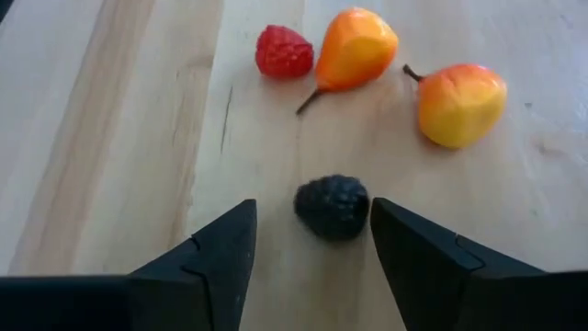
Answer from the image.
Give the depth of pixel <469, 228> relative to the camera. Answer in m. 0.108 m
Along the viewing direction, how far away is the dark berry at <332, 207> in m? 0.100 m
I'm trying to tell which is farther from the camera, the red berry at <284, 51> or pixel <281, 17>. pixel <281, 17>
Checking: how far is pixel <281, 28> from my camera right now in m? 0.132 m
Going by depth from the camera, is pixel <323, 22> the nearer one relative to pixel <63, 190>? no
